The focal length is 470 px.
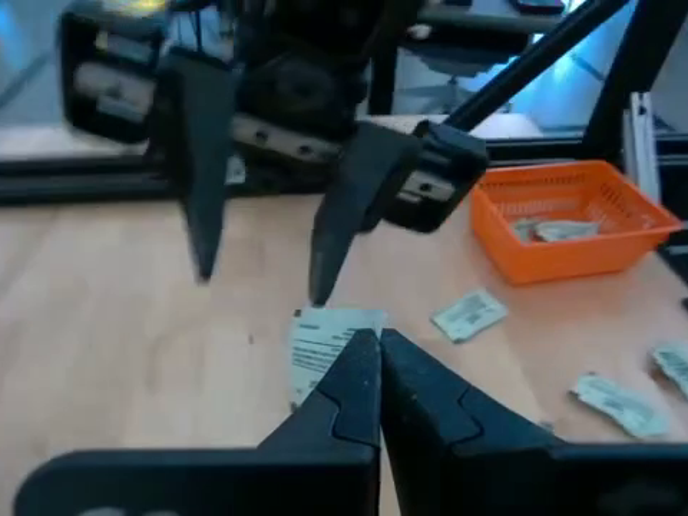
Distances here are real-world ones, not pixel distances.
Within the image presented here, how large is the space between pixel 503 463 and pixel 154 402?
316mm

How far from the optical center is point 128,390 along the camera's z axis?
0.318 m

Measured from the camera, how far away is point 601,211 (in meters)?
0.469

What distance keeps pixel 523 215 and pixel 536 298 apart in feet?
0.376

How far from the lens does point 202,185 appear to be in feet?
0.511

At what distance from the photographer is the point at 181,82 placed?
0.164 metres

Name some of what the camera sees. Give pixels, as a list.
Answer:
- sachet (328,349)

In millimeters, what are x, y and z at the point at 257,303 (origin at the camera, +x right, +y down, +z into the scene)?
(-72, 38, 385)

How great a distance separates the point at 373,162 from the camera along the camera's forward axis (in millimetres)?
187

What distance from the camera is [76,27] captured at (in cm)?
15.9

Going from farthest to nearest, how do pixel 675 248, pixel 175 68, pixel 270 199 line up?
pixel 675 248 > pixel 270 199 > pixel 175 68

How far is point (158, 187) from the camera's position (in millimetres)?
480

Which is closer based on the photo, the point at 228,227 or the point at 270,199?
the point at 228,227

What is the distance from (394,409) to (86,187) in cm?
48.8

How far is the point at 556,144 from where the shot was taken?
56.5cm

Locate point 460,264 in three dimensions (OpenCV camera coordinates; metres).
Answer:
(0.107, 0.006, 0.432)

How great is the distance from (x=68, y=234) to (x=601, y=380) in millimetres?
477

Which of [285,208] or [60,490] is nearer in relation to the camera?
[60,490]
